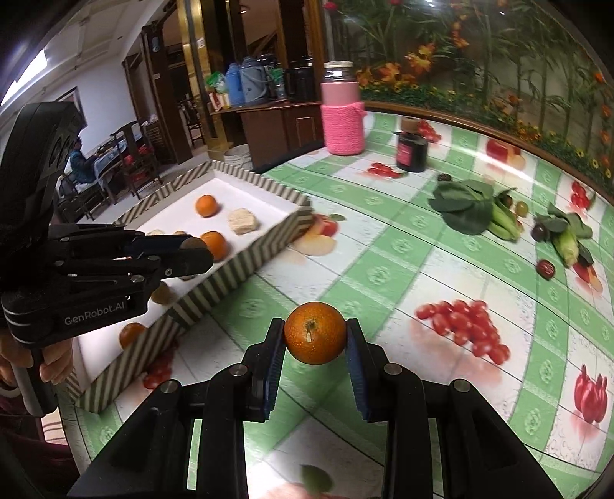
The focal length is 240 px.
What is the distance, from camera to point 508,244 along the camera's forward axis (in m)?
0.219

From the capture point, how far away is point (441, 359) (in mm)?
148

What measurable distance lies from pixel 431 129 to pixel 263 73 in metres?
1.293

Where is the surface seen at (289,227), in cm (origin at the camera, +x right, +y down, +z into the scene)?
(-2.4, -3.8, 23.5)

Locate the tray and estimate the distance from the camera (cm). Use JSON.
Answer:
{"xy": [215, 284], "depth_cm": 19.0}

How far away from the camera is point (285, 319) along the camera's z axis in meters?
0.189

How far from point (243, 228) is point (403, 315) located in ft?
0.623

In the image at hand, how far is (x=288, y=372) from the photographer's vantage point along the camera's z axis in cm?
15.6

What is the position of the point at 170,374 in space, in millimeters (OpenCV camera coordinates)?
(-119, 92, 155)

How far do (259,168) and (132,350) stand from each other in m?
0.352

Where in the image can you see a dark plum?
[539,231]

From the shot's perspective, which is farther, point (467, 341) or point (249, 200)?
point (249, 200)

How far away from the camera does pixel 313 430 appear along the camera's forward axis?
0.126m

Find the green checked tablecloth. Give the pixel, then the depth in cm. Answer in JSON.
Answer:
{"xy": [384, 276], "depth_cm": 20.9}

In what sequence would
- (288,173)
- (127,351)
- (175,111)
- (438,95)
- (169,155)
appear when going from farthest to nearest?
(169,155)
(175,111)
(438,95)
(288,173)
(127,351)

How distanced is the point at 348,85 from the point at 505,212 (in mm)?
319

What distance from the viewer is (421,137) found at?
0.332 metres

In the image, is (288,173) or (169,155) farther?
(169,155)

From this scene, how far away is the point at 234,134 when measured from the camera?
5.887 ft

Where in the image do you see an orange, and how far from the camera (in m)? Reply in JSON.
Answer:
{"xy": [315, 332], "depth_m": 0.100}

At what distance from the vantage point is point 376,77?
92.0 centimetres
